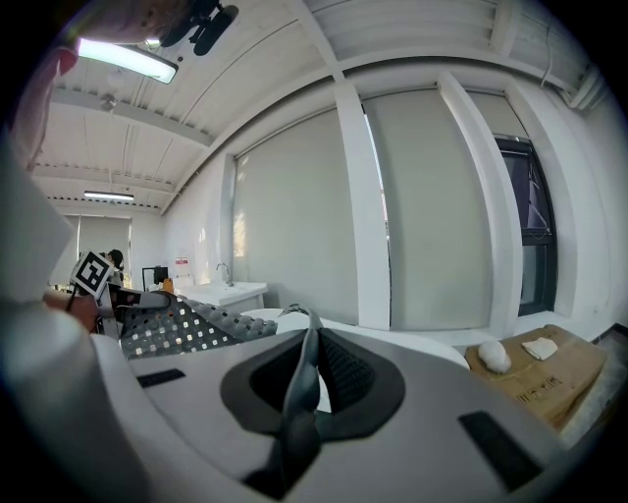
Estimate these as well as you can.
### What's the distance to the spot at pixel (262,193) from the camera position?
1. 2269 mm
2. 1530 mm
2

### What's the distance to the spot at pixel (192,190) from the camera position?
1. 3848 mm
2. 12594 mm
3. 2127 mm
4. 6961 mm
3

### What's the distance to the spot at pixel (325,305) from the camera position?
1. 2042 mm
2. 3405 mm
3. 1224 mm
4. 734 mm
3

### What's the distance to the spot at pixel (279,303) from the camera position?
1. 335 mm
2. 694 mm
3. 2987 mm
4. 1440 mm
4

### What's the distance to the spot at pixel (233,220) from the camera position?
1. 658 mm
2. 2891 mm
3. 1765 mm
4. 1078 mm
3

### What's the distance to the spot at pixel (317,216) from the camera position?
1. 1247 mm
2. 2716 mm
1

